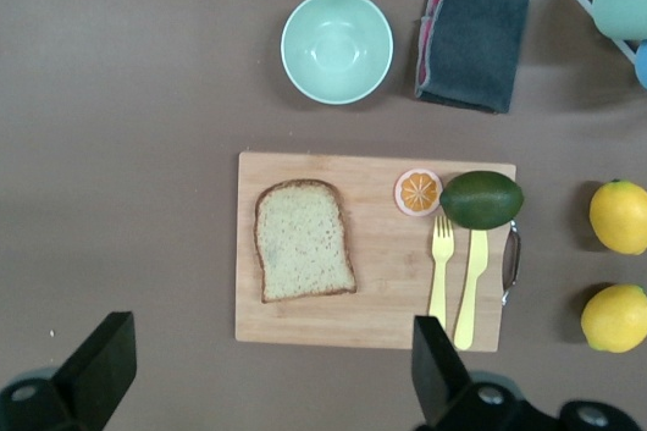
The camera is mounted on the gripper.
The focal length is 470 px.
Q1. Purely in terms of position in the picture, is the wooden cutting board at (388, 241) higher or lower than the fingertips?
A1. higher

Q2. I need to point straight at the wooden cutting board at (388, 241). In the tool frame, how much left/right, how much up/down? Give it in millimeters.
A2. right 111 millimeters, then down 92 millimeters

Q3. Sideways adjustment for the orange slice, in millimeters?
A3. right 145 millimeters

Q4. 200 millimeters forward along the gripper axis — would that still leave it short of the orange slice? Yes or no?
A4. yes

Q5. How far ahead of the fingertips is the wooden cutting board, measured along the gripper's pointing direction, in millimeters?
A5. 399 millimeters

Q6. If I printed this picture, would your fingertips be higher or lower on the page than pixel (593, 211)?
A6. lower

